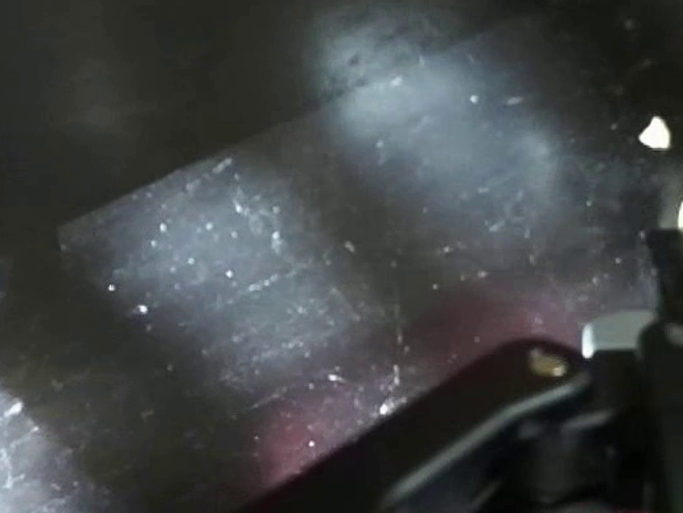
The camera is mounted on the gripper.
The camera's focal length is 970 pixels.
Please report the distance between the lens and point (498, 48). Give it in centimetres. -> Roughly 15.4 centimetres
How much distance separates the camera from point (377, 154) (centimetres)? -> Roughly 16.4 centimetres
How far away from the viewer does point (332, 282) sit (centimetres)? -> Roughly 17.7 centimetres
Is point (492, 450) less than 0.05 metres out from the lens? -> No
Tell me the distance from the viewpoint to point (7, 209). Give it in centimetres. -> Roughly 17.6 centimetres
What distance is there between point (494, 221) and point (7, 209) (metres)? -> Roughly 0.082 metres
